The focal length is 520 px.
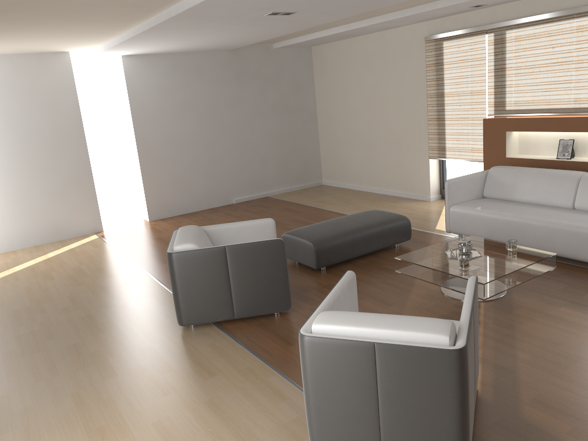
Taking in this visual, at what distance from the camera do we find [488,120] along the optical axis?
6415 millimetres

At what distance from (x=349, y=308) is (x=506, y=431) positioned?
3.33 feet

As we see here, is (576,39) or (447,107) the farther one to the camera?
(447,107)

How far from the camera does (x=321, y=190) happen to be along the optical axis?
9.27 m

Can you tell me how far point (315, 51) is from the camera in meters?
9.19

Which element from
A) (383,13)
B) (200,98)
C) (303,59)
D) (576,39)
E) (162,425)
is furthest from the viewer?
(303,59)

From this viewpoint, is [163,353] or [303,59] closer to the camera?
[163,353]

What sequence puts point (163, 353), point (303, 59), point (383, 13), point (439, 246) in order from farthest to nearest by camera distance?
point (303, 59), point (383, 13), point (439, 246), point (163, 353)

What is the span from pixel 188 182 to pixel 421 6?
173 inches

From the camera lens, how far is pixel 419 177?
7727mm

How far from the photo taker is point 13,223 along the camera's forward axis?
7088 mm

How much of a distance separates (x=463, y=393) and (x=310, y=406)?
2.35 feet

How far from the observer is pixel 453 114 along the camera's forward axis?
693 centimetres

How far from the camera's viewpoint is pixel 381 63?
25.9ft

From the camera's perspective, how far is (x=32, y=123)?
7039mm

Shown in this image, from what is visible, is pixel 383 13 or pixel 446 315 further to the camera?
pixel 383 13

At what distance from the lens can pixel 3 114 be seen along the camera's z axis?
22.4ft

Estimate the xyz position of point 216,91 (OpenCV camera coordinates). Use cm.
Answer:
(-127, -211, 841)

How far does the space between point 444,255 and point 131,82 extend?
5.49 metres

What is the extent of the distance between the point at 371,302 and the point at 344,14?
3.22 meters

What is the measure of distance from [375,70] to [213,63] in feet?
8.50

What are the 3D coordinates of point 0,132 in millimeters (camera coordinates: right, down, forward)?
(-3898, -1170, 6847)

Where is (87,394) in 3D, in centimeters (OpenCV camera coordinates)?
(-132, 111, 331)
